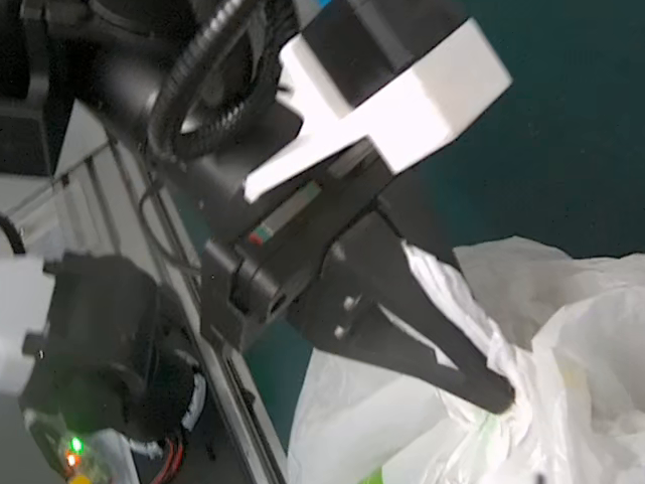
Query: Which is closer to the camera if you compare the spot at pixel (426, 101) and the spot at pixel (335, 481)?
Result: The spot at pixel (426, 101)
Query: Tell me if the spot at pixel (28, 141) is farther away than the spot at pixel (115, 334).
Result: Nope
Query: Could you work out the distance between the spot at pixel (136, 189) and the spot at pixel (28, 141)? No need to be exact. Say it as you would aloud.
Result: Forty-three centimetres
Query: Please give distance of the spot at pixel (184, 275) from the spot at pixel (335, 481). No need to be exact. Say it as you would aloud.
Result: Thirty-two centimetres
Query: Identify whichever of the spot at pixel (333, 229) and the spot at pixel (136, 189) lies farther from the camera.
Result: The spot at pixel (136, 189)
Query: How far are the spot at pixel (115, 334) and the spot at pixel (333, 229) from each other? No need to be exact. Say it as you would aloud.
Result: Twenty-three centimetres
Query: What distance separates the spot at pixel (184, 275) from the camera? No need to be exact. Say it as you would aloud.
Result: Fifty-nine centimetres
